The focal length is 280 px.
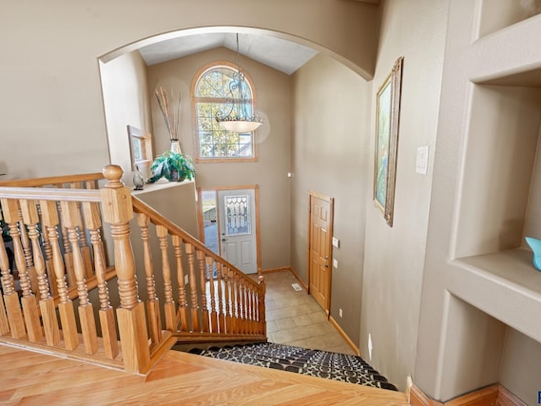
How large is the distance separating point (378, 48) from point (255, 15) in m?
1.17

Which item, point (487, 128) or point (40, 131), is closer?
point (487, 128)

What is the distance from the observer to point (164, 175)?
3.79 metres

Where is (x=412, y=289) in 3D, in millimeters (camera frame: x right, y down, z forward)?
(849, 517, 1644)

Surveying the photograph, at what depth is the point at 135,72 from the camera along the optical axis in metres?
4.23

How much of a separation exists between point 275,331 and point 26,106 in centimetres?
413

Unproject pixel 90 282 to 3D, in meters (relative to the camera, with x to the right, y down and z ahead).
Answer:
(-1.43, 0.64, 2.26)

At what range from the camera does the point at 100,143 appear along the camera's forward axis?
258cm

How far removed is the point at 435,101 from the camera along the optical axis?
136 cm

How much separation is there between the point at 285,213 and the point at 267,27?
14.9 ft

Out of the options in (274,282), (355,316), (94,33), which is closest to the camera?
(94,33)

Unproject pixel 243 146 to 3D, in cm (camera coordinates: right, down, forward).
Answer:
(-58, -125, 621)

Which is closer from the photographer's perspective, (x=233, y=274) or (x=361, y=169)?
(x=233, y=274)

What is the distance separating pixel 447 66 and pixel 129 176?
3.55 m

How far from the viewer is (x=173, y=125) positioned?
18.6 feet

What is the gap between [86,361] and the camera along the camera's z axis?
1.45 m

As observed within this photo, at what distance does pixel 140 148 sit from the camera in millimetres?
4377

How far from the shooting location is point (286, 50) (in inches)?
192

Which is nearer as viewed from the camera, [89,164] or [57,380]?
[57,380]

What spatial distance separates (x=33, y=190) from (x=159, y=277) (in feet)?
7.04

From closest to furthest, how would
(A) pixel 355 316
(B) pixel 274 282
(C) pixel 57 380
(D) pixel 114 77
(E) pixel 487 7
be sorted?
(E) pixel 487 7 → (C) pixel 57 380 → (D) pixel 114 77 → (A) pixel 355 316 → (B) pixel 274 282

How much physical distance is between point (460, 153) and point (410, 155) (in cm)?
98

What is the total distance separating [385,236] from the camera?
2242mm
